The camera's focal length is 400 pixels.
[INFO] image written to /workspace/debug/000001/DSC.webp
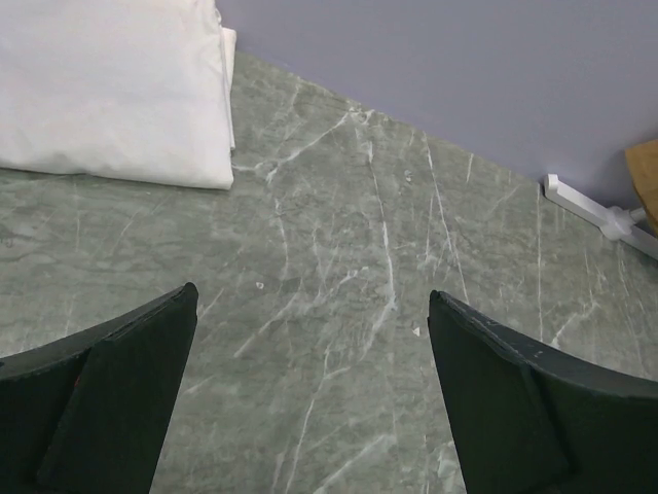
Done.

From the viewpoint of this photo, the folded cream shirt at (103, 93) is 331 mm away.
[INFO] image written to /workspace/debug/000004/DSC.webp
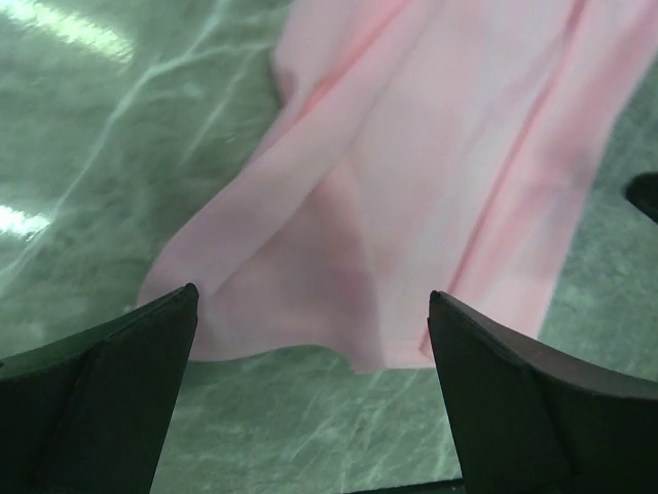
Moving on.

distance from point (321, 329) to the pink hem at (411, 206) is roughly 87 mm
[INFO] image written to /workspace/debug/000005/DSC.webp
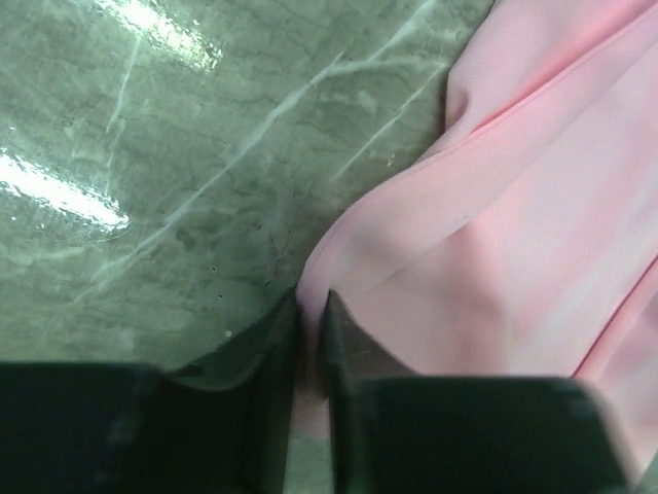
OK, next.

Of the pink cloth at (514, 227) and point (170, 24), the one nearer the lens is point (170, 24).
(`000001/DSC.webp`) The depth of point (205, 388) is 309 mm.
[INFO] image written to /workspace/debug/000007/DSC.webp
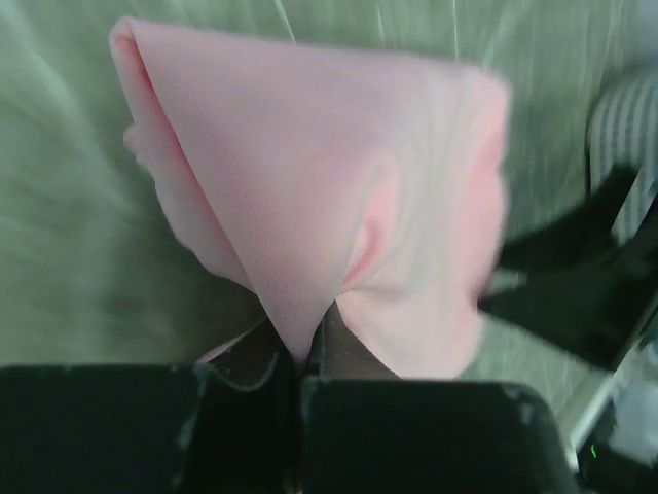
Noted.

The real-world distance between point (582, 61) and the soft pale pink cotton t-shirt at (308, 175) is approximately 402 mm.
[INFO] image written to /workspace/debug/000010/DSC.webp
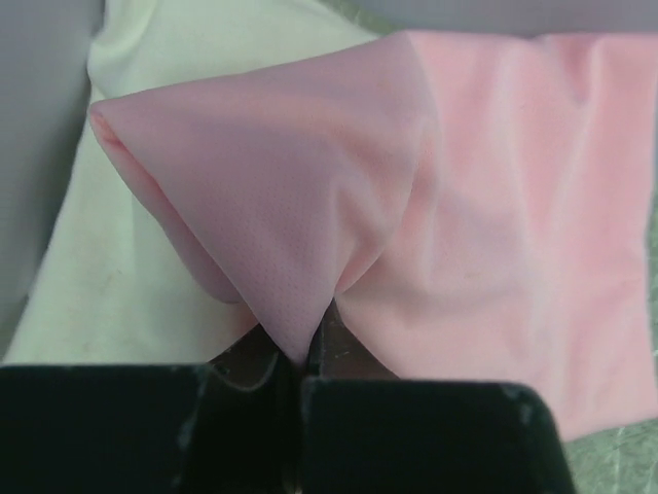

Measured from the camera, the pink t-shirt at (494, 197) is 190 mm away.
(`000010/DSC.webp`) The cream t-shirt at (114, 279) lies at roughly 181 mm from the camera.
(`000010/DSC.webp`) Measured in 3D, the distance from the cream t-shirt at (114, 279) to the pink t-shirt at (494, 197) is 180 mm.
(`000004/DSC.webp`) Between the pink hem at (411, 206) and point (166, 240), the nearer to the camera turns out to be point (166, 240).
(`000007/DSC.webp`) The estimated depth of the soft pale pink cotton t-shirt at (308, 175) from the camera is 145 mm.
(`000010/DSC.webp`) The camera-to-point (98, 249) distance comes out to 180 mm.
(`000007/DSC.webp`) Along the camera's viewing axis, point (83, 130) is 147 mm out.
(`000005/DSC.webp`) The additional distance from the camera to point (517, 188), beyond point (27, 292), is 48 mm.
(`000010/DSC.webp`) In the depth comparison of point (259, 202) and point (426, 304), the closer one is point (259, 202).
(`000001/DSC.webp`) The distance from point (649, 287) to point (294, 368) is 704 mm.
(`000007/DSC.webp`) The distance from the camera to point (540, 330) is 241 mm.
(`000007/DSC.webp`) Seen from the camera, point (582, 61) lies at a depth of 401 mm.
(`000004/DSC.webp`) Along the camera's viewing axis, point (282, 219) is 197 mm out.
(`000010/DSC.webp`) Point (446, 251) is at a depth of 181 mm.
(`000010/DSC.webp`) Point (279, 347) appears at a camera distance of 91 mm.
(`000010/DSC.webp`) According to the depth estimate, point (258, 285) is 117 mm from the camera.
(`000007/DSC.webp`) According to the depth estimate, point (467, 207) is 258 mm from the camera.
